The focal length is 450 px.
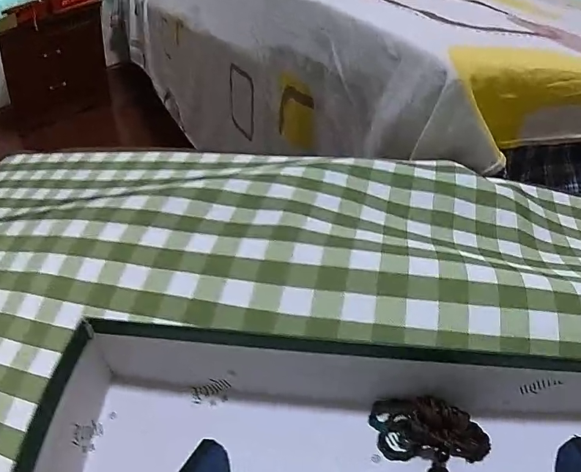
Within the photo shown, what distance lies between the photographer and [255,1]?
1.927 feet

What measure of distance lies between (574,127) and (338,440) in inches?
15.52

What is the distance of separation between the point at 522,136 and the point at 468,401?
295mm

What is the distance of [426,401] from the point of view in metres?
0.15

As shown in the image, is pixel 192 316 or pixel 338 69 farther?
pixel 338 69

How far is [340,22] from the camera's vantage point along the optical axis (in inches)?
16.53

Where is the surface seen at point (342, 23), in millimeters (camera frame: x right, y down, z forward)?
(40, -215, 418)

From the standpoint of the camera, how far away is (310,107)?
0.50m

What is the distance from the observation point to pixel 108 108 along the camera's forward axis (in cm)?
179.1

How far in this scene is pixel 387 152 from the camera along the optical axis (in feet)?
1.25

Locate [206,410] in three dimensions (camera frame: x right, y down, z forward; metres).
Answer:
(-0.035, 0.065, 0.164)

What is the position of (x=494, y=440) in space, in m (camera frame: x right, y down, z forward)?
(0.075, 0.076, 0.144)

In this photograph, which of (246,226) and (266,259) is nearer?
(266,259)

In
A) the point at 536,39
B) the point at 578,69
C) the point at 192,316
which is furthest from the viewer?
the point at 536,39

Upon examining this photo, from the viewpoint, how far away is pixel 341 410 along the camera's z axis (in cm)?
16.0

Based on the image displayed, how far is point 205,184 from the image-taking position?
28.5 cm

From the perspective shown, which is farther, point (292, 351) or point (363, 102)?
point (363, 102)

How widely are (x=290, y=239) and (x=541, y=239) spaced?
166mm

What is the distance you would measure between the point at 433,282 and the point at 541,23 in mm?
583

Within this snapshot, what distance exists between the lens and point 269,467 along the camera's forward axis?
14.5 cm

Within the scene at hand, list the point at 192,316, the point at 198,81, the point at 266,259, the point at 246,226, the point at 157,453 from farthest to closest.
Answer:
1. the point at 198,81
2. the point at 246,226
3. the point at 266,259
4. the point at 192,316
5. the point at 157,453

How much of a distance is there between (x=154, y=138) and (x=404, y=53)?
1.31 m

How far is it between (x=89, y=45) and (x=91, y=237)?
1.78m
